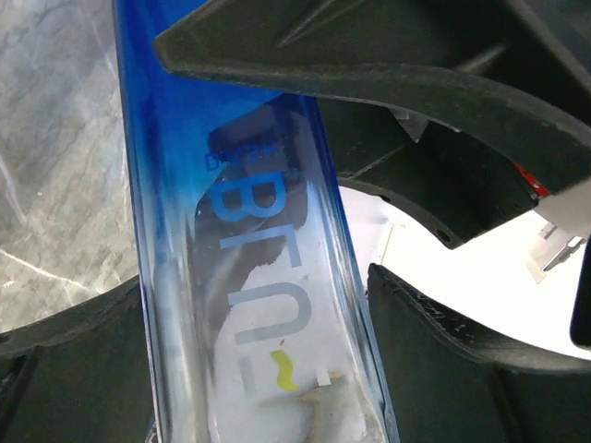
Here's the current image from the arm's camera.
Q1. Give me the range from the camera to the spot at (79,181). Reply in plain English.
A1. I'd say 215 mm.

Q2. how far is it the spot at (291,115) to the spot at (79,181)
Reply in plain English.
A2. roughly 151 mm

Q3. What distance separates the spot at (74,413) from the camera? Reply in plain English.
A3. Maybe 76 mm.

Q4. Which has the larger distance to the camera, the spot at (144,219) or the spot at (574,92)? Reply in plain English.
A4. the spot at (144,219)

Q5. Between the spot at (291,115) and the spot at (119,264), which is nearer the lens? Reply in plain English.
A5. Pretty sure it's the spot at (291,115).

